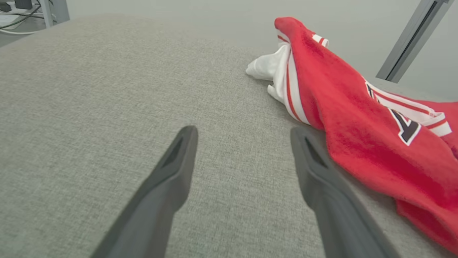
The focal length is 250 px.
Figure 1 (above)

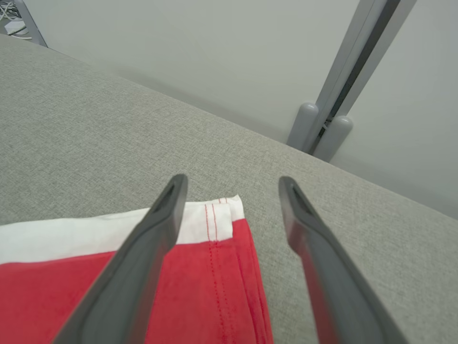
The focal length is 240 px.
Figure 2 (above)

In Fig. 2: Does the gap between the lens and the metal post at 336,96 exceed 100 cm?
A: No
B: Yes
A
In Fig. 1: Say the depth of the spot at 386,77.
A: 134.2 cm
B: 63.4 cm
B
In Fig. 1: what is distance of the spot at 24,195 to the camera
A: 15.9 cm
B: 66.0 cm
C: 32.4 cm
A
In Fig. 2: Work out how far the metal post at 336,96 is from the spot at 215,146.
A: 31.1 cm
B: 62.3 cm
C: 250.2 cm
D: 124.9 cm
A
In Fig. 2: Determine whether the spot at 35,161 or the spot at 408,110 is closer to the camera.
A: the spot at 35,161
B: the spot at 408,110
A
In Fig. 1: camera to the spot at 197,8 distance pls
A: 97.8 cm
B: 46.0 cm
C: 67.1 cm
C
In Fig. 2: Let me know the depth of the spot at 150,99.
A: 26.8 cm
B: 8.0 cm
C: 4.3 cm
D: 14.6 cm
A
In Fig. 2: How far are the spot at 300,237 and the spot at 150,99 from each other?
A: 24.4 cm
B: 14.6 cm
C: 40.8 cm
A
